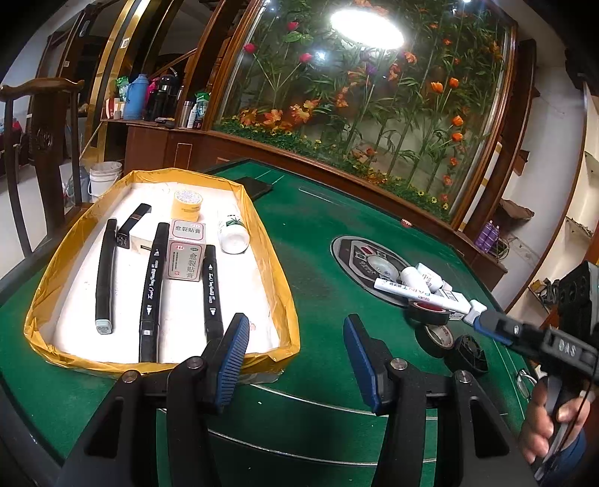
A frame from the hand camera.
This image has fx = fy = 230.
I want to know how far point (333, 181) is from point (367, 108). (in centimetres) 51.8
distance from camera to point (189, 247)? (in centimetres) 17.6
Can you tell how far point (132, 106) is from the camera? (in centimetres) 104.1
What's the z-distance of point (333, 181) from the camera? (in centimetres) 128.5
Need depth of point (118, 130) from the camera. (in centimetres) 123.5
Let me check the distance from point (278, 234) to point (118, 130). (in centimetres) 197.1
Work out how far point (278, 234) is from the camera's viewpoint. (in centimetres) 34.2
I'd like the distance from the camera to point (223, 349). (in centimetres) 8.6
